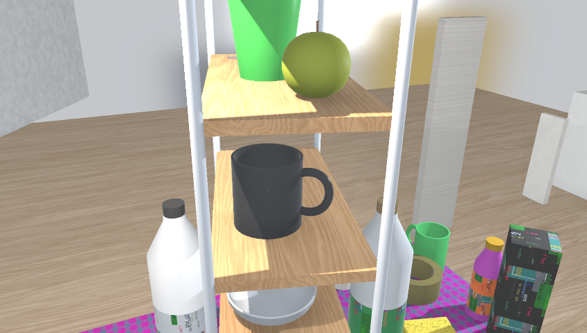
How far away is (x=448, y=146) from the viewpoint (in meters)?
2.420

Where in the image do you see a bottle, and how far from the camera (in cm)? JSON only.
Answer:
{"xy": [176, 273], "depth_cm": 60.5}

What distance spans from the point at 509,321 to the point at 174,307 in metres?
0.545

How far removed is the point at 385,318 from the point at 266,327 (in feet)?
0.597

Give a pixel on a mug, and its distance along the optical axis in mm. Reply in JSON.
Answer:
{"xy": [430, 244], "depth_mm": 952}

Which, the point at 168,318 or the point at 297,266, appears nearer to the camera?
the point at 297,266

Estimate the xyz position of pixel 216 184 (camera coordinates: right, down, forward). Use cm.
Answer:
(-10.9, 2.5, 62.3)

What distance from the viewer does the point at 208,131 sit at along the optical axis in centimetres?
36.4

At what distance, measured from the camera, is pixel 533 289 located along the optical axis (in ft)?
2.313

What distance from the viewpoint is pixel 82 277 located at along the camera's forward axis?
2.194 m

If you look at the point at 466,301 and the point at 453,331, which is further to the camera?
the point at 466,301

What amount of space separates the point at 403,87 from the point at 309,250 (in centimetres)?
20.2

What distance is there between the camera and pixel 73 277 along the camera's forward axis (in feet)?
7.210

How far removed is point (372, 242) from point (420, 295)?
32.4 centimetres

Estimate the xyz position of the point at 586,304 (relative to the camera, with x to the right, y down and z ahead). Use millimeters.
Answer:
(1361, 638, 2058)

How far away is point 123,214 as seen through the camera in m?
2.785

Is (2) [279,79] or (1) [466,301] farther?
(1) [466,301]

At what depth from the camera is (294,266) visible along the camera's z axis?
1.466 ft

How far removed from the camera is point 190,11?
32.2 centimetres
